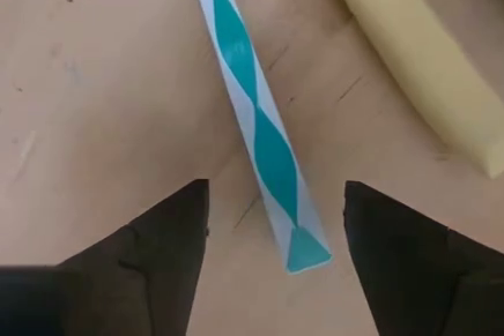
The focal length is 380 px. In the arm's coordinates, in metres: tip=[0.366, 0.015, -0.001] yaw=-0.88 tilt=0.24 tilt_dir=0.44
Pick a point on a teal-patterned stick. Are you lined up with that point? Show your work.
Teal-patterned stick: at (291, 214)
Spot straight below the gripper: (282, 196)
Gap right in the image ≈ 0.003 m
Gap up in the image ≈ -0.005 m
Image right, in the arm's axes = (cos(yaw), sin(yaw)) = (cos(-0.88), sin(-0.88)) = (0.637, -0.771)
Image up, in the arm's axes = (-sin(yaw), cos(yaw)) = (0.771, 0.637)
Move = gap right * image right + gap up * image up = 0.003 * (0.637, -0.771) + (-0.005) * (0.771, 0.637) = (-0.002, -0.005) m
Target = tip + move = (0.366, 0.015) + (-0.002, -0.005) = (0.364, 0.010) m
Distance to move = sqrt((-0.002)^2 + (-0.005)^2) = 0.005 m
Lined up (within 0.02 m)? 0.005 < 0.02, so yes
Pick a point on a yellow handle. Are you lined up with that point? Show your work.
Yellow handle: at (461, 107)
Spot straight below the gripper: (282, 196)
Gap right in the image ≈ 0.051 m
Gap up in the image ≈ 0.025 m
Image right, in the arm's axes = (cos(yaw), sin(yaw)) = (cos(-0.88), sin(-0.88)) = (0.637, -0.771)
Image up, in the arm's axes = (-sin(yaw), cos(yaw)) = (0.771, 0.637)
Move = gap right * image right + gap up * image up = 0.051 * (0.637, -0.771) + 0.025 * (0.771, 0.637) = (0.052, -0.023) m
Target = tip + move = (0.366, 0.015) + (0.052, -0.023) = (0.418, -0.008) m
Distance to move = sqrt(0.052^2 + (-0.023)^2) = 0.057 m
Lined up (within 0.02 m)? 0.057 >= 0.02, so no
